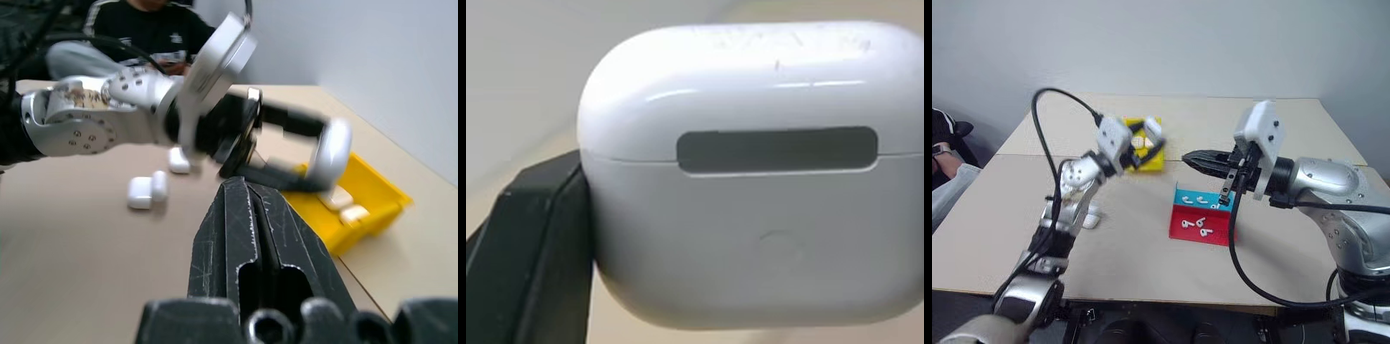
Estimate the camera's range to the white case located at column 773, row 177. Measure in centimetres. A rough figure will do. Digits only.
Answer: 8
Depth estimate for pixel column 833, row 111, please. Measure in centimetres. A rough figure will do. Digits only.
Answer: 8
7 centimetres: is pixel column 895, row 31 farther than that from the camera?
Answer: yes
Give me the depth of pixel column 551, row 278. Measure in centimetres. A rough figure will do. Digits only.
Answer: 7
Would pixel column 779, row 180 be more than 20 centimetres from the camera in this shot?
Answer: no
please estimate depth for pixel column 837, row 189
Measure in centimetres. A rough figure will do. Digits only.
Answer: 9
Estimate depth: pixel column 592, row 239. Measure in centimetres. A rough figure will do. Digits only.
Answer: 9
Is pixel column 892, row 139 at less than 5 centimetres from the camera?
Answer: no
